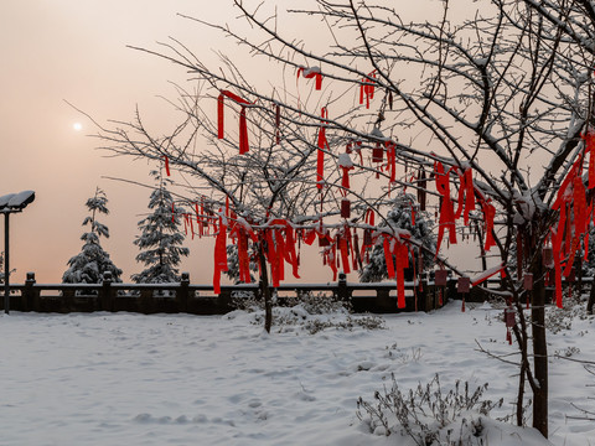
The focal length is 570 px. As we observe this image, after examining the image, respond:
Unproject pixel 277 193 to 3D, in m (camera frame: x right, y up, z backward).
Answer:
(-0.43, 0.61, -11.82)

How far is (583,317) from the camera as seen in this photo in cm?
1287

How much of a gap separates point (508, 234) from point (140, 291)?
1634 centimetres

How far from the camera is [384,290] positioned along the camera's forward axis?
1822 cm

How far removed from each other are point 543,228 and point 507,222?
0.27 meters

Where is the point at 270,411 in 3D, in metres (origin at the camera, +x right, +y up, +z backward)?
(-0.31, -2.22, -6.64)

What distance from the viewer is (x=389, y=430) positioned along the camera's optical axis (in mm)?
5111

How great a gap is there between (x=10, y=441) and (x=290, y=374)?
4044 millimetres

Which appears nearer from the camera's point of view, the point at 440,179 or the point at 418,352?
the point at 440,179

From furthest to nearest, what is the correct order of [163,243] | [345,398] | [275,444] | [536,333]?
1. [163,243]
2. [345,398]
3. [275,444]
4. [536,333]

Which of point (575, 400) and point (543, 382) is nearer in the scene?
point (543, 382)

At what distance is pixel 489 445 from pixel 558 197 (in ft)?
7.07

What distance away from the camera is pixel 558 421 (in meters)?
5.78

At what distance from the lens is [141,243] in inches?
1188

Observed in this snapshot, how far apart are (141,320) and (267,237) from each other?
41.2 ft

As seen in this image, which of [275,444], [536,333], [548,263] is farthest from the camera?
[275,444]

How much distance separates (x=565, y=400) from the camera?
6460mm

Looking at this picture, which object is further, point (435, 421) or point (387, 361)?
point (387, 361)

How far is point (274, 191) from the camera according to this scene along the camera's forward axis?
1184 centimetres

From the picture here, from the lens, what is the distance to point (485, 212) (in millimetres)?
4291

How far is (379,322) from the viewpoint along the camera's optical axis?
14098mm

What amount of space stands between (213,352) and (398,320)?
7.16 metres

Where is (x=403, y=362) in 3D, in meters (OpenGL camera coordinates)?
(1.64, -2.16, -8.80)
